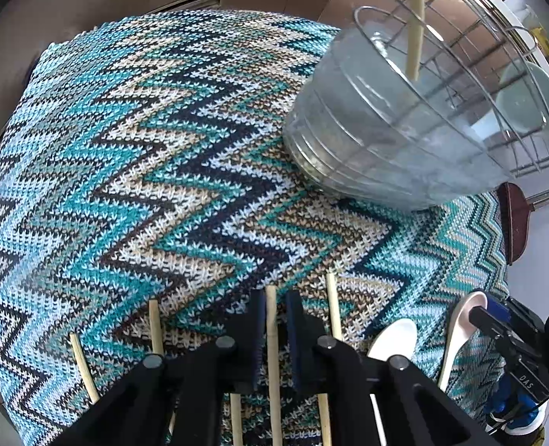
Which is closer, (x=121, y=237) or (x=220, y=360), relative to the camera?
(x=220, y=360)

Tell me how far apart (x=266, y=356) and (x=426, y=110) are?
13.6 cm

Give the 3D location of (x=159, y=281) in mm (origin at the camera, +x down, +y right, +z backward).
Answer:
(29, -58, -107)

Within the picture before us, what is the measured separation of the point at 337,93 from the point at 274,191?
0.067 meters

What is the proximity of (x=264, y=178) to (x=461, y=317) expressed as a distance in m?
0.197

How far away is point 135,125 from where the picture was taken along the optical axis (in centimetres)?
12.1

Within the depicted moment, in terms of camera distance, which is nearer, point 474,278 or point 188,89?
point 188,89

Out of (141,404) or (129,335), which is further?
(129,335)

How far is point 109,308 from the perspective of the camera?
0.313 feet

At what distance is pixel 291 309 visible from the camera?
0.333 feet

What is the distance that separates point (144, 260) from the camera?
10.7 centimetres

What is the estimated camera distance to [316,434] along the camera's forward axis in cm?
10.4

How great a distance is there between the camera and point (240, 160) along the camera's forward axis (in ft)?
0.439

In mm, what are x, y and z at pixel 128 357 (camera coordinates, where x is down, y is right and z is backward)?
(69, -77, -91)

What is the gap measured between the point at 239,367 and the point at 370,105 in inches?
4.20

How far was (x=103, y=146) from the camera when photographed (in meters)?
0.113

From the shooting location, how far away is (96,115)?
4.51 inches
